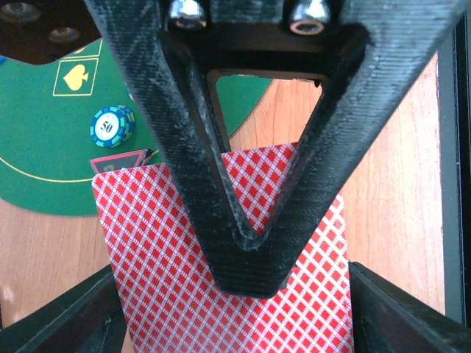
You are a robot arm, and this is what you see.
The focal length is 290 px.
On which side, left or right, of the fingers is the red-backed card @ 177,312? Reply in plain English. Measured against the claw, the red-backed card @ 177,312 lies left.
